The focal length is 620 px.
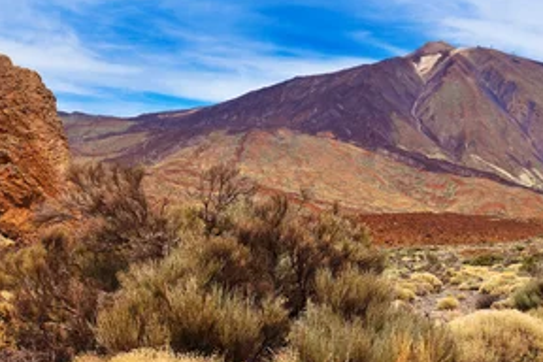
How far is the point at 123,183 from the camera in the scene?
30.5ft

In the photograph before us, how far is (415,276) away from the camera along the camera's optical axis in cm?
2350

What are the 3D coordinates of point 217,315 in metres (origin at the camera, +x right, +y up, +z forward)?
(-0.57, -1.44, 6.63)

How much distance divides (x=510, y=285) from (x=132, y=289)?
52.3ft

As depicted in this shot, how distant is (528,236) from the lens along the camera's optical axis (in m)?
47.3

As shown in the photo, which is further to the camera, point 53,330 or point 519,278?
point 519,278

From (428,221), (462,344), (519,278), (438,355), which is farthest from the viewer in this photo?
(428,221)

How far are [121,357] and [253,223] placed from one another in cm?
329

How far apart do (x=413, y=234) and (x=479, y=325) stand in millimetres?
37529

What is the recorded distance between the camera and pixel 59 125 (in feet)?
89.4

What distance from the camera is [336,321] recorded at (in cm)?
668

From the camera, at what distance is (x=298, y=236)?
29.1 feet

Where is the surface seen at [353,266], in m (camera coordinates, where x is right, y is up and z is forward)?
(1.23, -1.28, 9.23)

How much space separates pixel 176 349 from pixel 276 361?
1.10 m

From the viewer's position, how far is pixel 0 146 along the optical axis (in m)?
26.2

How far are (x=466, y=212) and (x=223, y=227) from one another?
69.7 metres

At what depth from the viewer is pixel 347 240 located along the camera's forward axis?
31.4ft

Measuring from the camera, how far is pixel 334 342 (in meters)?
6.25

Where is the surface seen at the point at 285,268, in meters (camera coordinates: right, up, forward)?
(0.20, -1.21, 8.55)

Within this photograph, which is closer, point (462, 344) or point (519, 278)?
point (462, 344)

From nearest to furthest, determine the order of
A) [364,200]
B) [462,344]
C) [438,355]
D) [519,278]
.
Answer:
[438,355]
[462,344]
[519,278]
[364,200]

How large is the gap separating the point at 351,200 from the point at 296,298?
6717cm

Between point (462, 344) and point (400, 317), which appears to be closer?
point (400, 317)
